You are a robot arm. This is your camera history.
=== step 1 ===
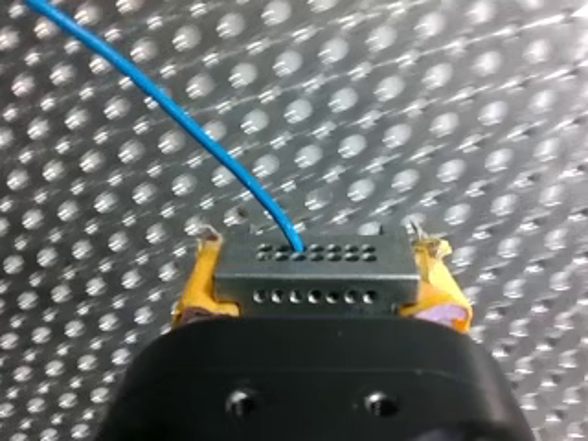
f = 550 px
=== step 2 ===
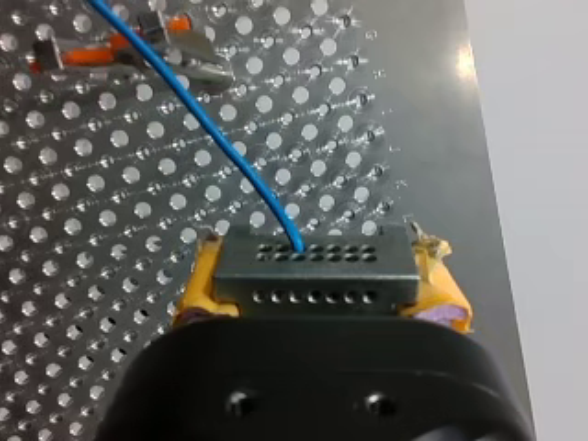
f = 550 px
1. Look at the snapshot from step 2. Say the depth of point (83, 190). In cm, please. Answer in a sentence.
Its depth is about 31.7cm.
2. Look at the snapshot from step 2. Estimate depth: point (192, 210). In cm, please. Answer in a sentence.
That's 32.8cm.
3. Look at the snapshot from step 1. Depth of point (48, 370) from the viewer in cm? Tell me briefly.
Close to 30.2cm.
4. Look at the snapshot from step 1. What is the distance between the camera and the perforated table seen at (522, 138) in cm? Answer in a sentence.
The depth is 23.1cm.
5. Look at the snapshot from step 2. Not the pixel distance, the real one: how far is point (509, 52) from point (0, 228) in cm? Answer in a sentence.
They're about 31.3cm apart.
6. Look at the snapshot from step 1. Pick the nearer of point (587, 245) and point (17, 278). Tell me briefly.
Closer: point (587, 245)
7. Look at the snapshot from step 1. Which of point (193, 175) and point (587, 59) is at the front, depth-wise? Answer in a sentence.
Point (587, 59) is the nearer one.
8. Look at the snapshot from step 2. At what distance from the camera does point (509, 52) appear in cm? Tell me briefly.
33.2cm or so.
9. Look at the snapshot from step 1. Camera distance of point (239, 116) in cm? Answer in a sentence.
It's about 24.7cm away.
